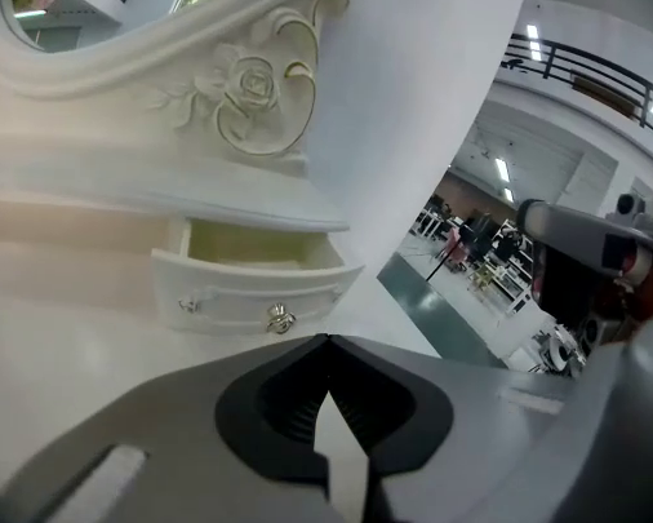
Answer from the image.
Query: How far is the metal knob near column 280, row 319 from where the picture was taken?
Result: 5.8 in
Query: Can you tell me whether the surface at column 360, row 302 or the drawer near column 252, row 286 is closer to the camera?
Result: The drawer near column 252, row 286
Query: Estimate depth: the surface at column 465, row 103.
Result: 15.6 in
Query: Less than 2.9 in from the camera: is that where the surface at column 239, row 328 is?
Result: No
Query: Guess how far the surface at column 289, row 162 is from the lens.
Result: 9.9 in
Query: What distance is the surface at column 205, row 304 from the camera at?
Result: 4.6 in
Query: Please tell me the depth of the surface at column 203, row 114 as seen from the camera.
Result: 6.3 in
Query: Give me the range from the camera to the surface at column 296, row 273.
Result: 5.6 in
